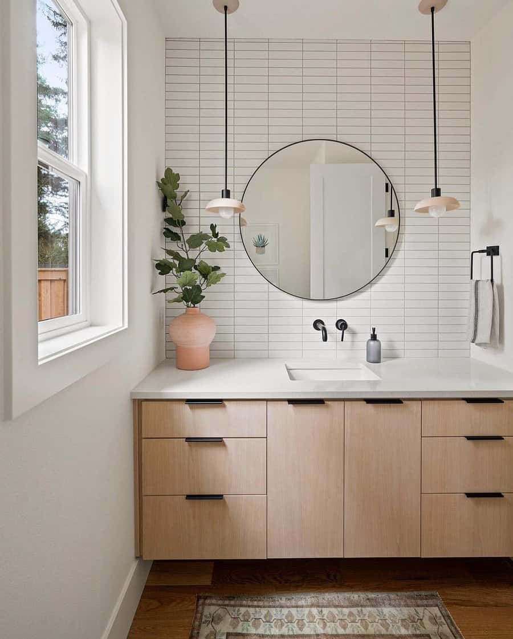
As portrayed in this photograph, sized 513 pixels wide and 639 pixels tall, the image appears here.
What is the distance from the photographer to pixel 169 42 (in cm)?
259

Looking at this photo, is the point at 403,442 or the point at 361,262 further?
the point at 361,262

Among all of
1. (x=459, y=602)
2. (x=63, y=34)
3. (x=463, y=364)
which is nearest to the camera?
(x=63, y=34)

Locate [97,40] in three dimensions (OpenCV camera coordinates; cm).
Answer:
(-56, -98, 170)

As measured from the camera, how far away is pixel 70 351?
3.97 ft

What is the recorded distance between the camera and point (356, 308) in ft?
8.73

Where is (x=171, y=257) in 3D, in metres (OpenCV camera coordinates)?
(-0.44, -0.32, 2.54)

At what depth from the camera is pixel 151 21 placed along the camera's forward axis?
7.34 ft

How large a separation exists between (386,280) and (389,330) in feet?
0.90

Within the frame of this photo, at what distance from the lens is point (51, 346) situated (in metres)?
1.25

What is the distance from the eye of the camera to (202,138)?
8.59ft

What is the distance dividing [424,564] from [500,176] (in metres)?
1.85

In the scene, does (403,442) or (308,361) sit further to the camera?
(308,361)

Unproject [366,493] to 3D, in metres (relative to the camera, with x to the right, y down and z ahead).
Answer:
(0.45, 0.71, 1.97)

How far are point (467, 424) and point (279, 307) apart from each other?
1.12 m

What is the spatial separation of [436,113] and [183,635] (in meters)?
2.69

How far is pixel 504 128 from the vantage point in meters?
2.27

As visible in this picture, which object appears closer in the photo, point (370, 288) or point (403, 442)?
point (403, 442)

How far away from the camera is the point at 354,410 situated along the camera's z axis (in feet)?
6.45

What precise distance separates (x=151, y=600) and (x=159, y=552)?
197 millimetres

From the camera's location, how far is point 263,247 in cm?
262

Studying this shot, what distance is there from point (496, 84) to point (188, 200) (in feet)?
5.33

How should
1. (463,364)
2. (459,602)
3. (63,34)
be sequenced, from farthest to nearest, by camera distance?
(463,364) > (459,602) > (63,34)
